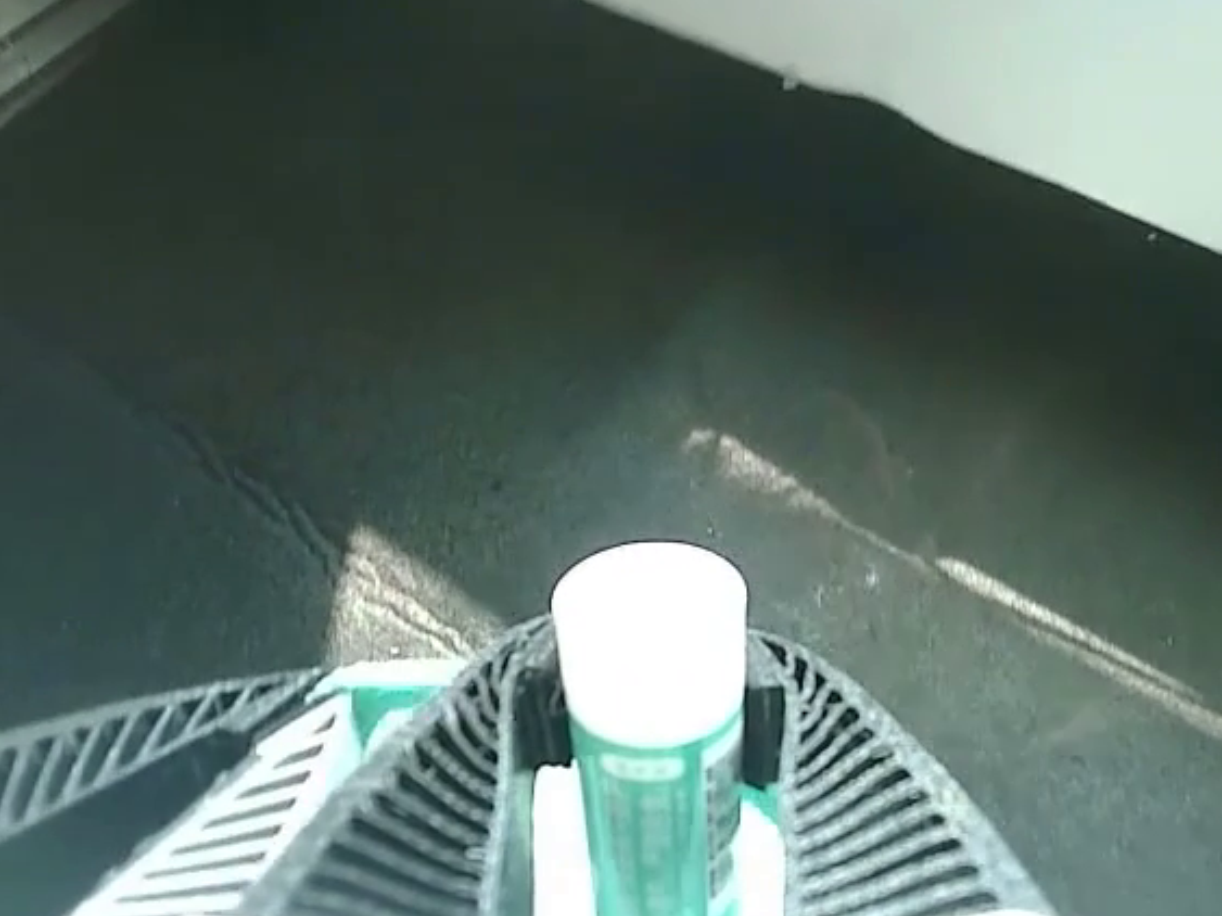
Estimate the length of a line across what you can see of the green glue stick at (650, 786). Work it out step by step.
Real size ~ 2.0 cm
Opposite edges: (582, 786), (739, 786)
Size in the image = 739 - 582 = 157 px
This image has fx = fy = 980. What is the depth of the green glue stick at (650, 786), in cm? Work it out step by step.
Depth = focal length * real size / size in the image = 980 * 2.0 / 157 = 12.5 cm
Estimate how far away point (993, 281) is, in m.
0.41
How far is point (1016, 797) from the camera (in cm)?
31.7
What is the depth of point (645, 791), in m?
0.12
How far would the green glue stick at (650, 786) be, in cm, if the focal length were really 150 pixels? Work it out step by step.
Depth = focal length * real size / size in the image = 150 * 2.0 / 157 = 1.9 cm
